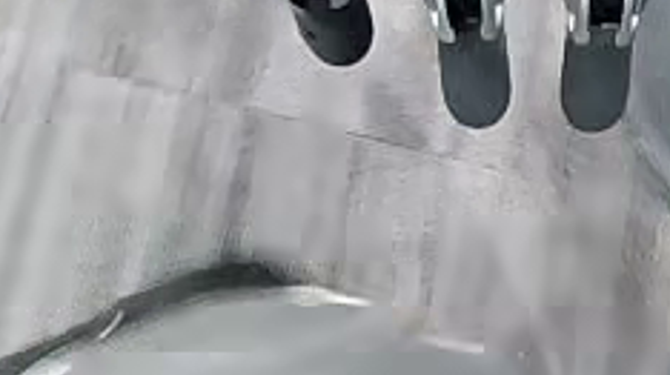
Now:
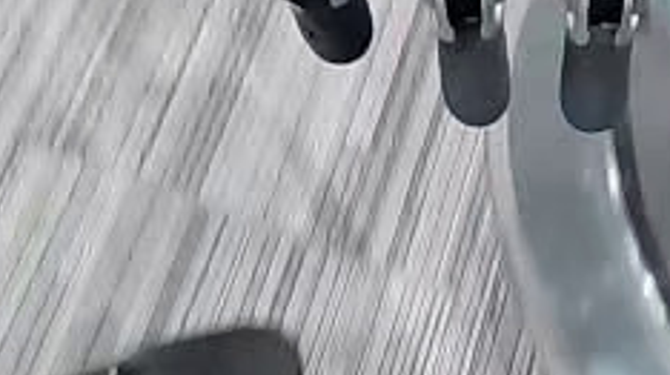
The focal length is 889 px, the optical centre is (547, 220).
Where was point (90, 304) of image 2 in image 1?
[162, 218]
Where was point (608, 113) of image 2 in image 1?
on the gripper
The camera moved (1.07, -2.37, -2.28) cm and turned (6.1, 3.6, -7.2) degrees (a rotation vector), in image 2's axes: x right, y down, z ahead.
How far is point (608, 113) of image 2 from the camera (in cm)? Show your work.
Same point in image 1: it moves with the camera, so can't triangulate
Depth ≈ 19.4 cm
